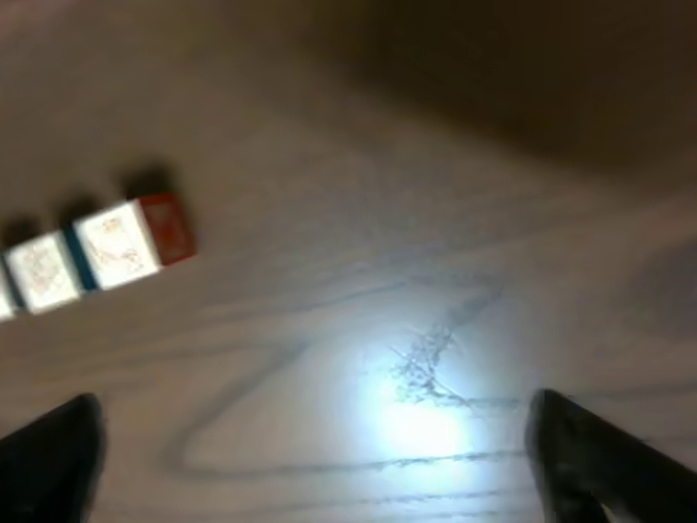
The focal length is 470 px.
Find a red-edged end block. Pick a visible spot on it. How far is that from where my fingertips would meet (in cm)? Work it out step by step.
Where the fingertips would meet: pixel (307, 432), depth ≈ 9.5 cm
Red-edged end block: pixel (161, 209), depth ≈ 19.9 cm
Forward = object depth − fingertip depth = 19.9 − 9.5 = 10.4 cm
Right of the fingertips ≈ -6.2 cm
Down from the fingertips ≈ -5.6 cm
Total distance = √(forward² + right² + down²) = √(10.4² + (-6.2)² + (-5.6)²) = 13.3 cm
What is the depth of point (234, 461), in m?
0.231
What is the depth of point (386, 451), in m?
0.206
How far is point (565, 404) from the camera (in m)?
0.084
